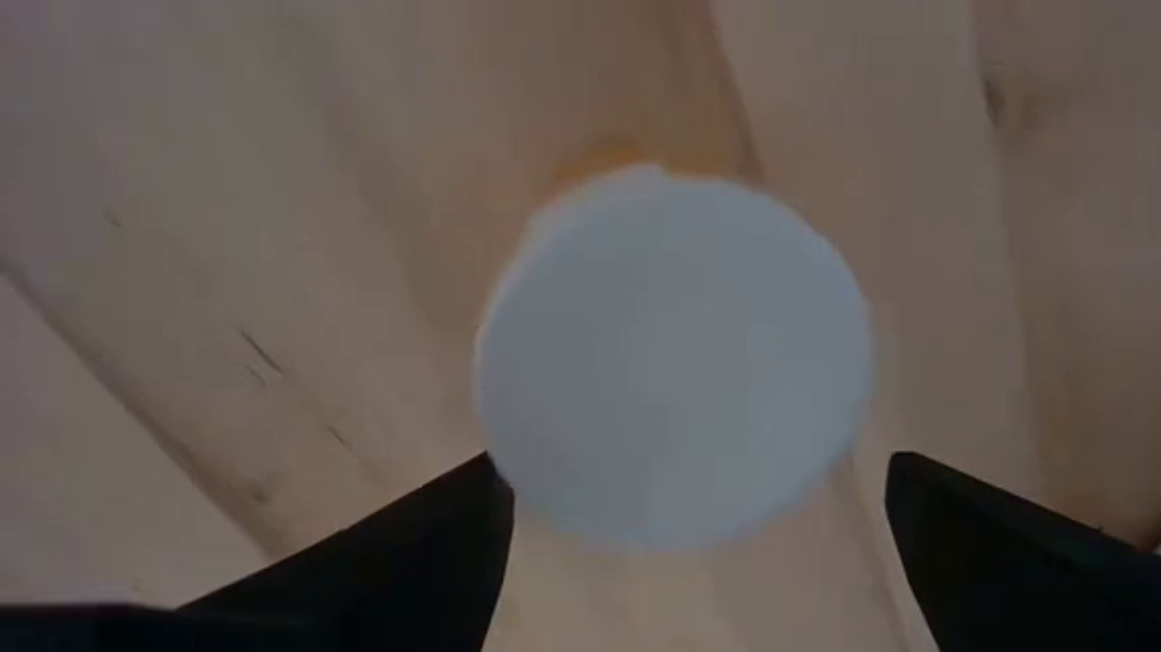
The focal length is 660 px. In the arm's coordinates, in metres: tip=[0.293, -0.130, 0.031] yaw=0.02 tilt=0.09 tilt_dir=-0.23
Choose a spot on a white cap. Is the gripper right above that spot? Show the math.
White cap: pixel (674, 358)
Where the gripper would land: (681, 384)
Gap right in the picture ≈ -0.009 m
Gap up in the picture ≈ 0.031 m
Picture right, in the arm's axes = (cos(yaw), sin(yaw)) = (cos(0.02), sin(0.02)) = (1.000, 0.020)
Picture up, in the arm's axes = (-sin(yaw), cos(yaw)) = (-0.020, 1.000)
Move = gap right × picture right + gap up × picture up = -0.009 × (1.000, 0.020) + 0.031 × (-0.020, 1.000) = (-0.010, 0.031) m
Target = tip + move = (0.293, -0.130) + (-0.010, 0.031) = (0.283, -0.099) m
Length of the move = √((-0.010)² + 0.031²) = 0.033 m
Lined up (within 0.02 m)? 0.033 ≥ 0.02, so no
